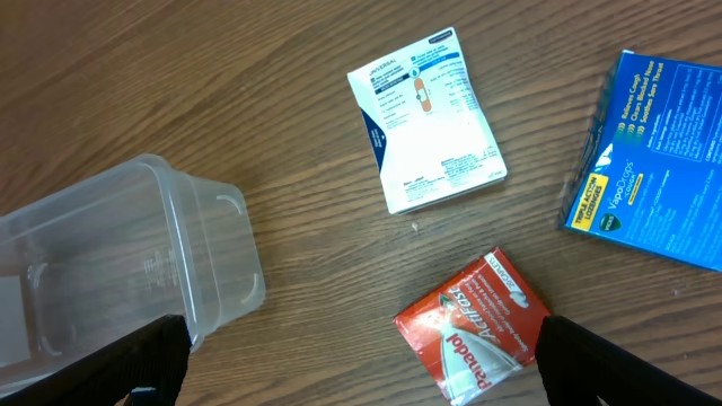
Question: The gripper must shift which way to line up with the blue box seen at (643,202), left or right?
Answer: For the blue box seen at (643,202), it's right.

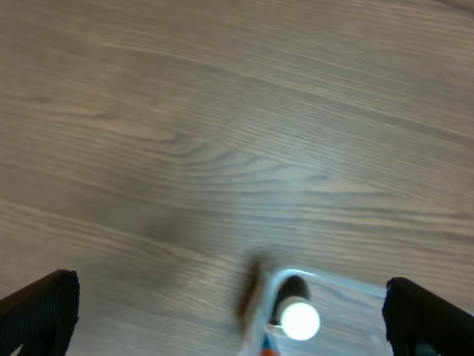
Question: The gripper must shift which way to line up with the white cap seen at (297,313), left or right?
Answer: For the white cap seen at (297,313), it's right.

